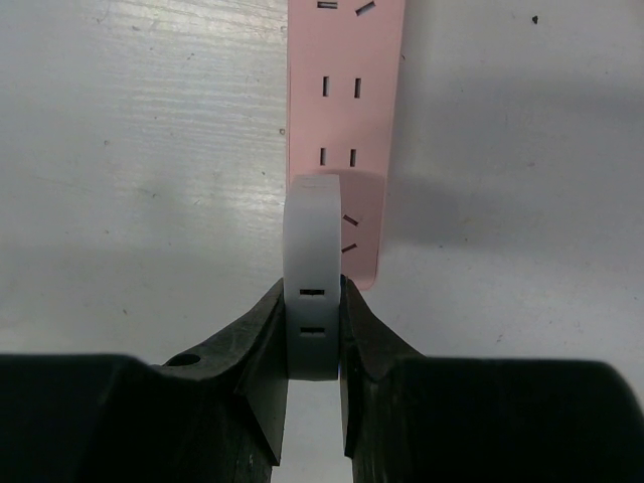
Prompt: which is nearer, pixel x=625, y=307 or pixel x=310, y=451
Response: Pixel x=310, y=451.

Prompt: Distance from pixel x=194, y=205 to pixel x=310, y=451?
Response: 0.165 meters.

Prompt: How far does pixel x=533, y=176 lie from the point of view of this shot?
Response: 0.197 meters.

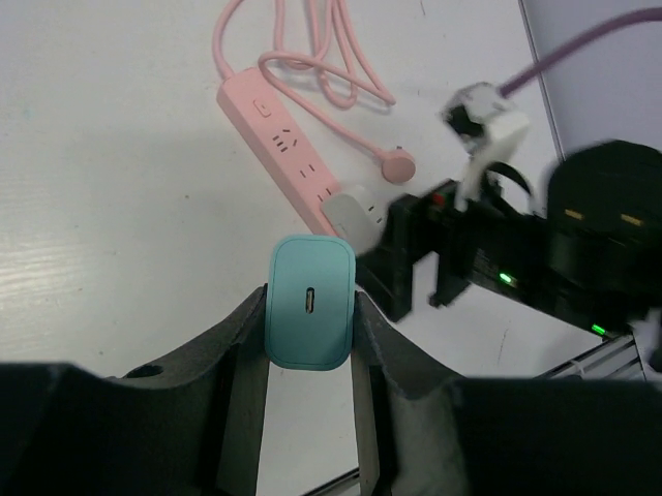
Prompt: which is nearer, pixel x=278, y=236 or pixel x=52, y=273
Response: Pixel x=52, y=273.

Prompt: Distance from pixel x=278, y=236 to pixel x=52, y=273?
Response: 0.186 meters.

Prompt: How far does pixel x=638, y=138 lie from the point of view of this shot?
Response: 0.630 meters.

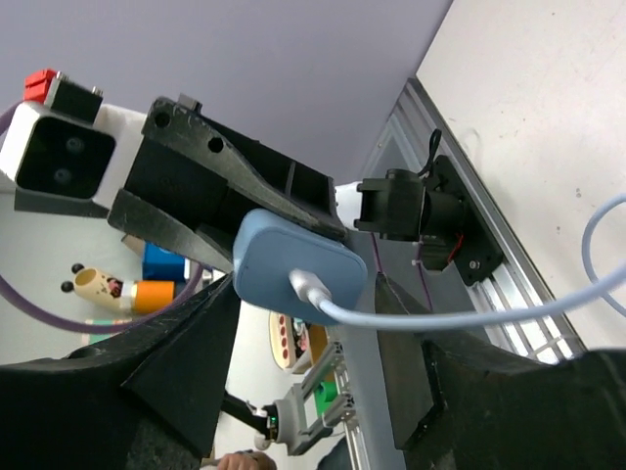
Prompt: which is nearer, pixel x=514, y=182 or pixel x=298, y=167
Response: Pixel x=298, y=167.

Prompt: Distance from pixel x=248, y=179 to pixel x=262, y=279?
Response: 0.065 meters.

Prompt: How far does pixel x=437, y=197 lie from the point of view of this shot?
Response: 0.503 meters.

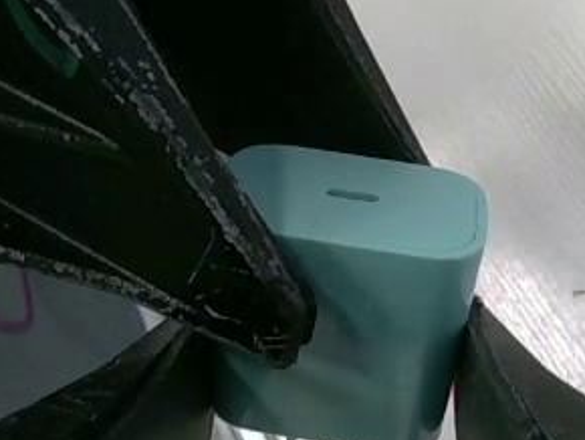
Prompt: which is nearer, pixel x=557, y=257 or pixel x=438, y=408
Response: Pixel x=438, y=408.

Prompt: Distance from pixel x=481, y=418 to pixel x=446, y=188?
Response: 0.039 meters.

Prompt: How far does pixel x=307, y=39 lie from the point of view of this shot?
Response: 0.134 meters.

